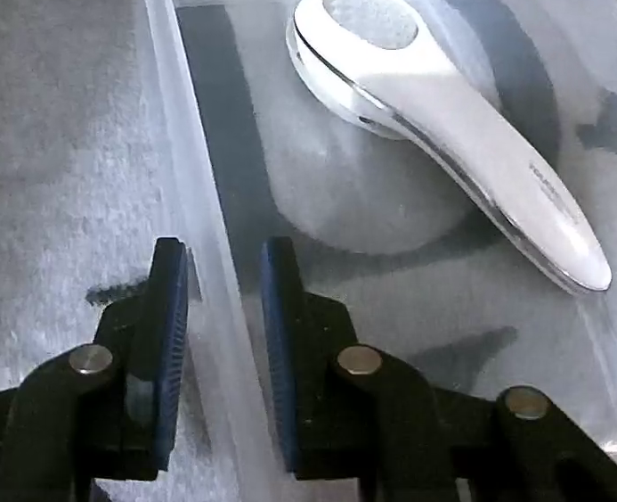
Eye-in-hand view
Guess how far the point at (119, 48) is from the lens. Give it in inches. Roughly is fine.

7 inches.

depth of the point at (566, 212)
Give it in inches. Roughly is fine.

7 inches.

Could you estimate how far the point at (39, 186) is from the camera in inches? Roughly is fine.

6 inches.

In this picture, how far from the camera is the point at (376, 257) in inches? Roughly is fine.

7 inches.

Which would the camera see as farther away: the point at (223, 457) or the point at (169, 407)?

The point at (223, 457).

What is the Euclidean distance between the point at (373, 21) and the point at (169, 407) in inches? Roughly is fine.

5 inches.

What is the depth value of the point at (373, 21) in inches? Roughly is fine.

7 inches.

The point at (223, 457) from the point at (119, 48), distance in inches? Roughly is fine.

6 inches.

